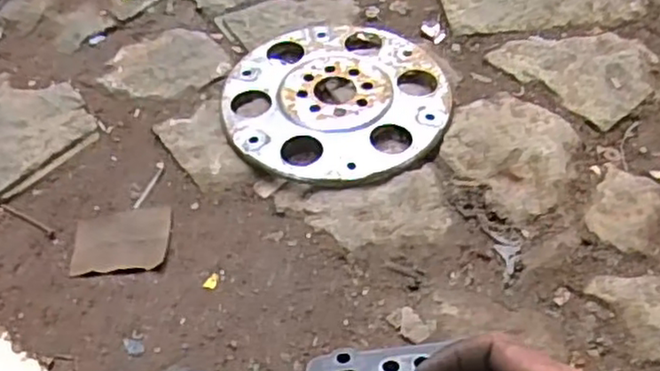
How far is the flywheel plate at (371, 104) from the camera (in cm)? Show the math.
Edge pixels: (220, 104), (452, 104)
Physical size ≈ 27.4 cm
Size in pixels = 452 - 220 = 232 px
Focal length ≈ 680 px
Depth = focal length * physical size / size in pixels = 680 * 27.4 / 232 = 80.3 cm
